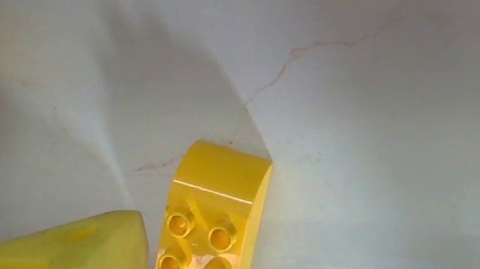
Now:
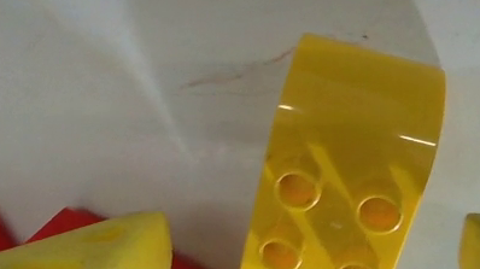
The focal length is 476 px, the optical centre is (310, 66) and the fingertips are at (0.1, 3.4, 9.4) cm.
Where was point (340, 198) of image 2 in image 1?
[203, 230]
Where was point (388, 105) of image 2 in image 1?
[231, 180]
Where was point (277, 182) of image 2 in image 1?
[168, 220]
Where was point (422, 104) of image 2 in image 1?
[250, 180]
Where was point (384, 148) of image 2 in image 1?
[226, 203]
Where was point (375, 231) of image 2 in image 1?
[219, 249]
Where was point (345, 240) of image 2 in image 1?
[205, 256]
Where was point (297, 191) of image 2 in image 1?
[178, 225]
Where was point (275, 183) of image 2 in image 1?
[167, 221]
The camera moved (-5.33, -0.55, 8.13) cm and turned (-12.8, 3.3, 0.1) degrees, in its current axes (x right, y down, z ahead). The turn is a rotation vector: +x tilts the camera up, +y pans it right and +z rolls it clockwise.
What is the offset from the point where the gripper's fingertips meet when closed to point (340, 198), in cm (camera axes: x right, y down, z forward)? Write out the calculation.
Same point in image 1: (203, 230)
Lens distortion: small
Corrected for the turn = (203, 230) rotated by (12.8, -3.3, -0.1) degrees = (180, 119)
Shift in x = 180 - 340 = -160 px
Pixels from centre = 180 - 310 = -130 px
Depth = (focal length × move right - pixels from centre × move ahead) / shift = (476 × (-5.33) - (-130) × 8.13) / (-160) = (-2537.08 - (-1056.9)) / (-160) = -1480.18 / (-160) = 9.3 cm
Right of the camera = (x - centre x) × depth / focal length = (340 - 310) × 9.3 / 476 = 0.6 cm
Down from the camera = (y - centre y) × depth / focal length = (198 - 66) × 9.3 / 476 = 2.6 cm
From the fingertips = (right, down, depth) - fingertips = (0.6, 2.6, 9.3) - (0.1, 3.4, 9.4) = (0.5, -0.8, -0.1) cm
Would the fingertips close on that exact spot? yes
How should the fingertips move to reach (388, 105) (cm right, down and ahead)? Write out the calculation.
Same point in image 1: (231, 180)
Lens distortion: small
Corrected for the turn = (231, 180) rotated by (12.8, -3.3, -0.1) degrees = (205, 72)
Shift in x = 205 - 388 = -183 px
Pixels from centre = 205 - 310 = -105 px
Depth = (focal length × move right - pixels from centre × move ahead) / shift = (476 × (-5.33) - (-105) × 8.13) / (-183) = (-2537.08 - (-853.65)) / (-183) = -1683.43 / (-183) = 9.2 cm
Right of the camera = (x - centre x) × depth / focal length = (388 - 310) × 9.2 / 476 = 1.5 cm
Down from the camera = (y - centre y) × depth / focal length = (105 - 66) × 9.2 / 476 = 0.8 cm
From the fingertips = (right, down, depth) - fingertips = (1.5, 0.8, 9.2) - (0.1, 3.4, 9.4) = (1.4, -2.6, -0.2) cm
Would the fingertips close on that exact spot? no
